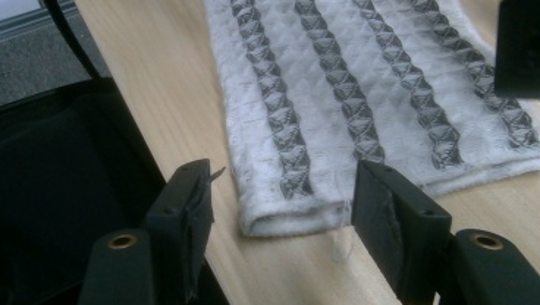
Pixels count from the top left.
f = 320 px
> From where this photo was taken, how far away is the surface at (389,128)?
Roughly 0.142 m from the viewpoint.
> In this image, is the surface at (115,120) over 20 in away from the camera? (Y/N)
N
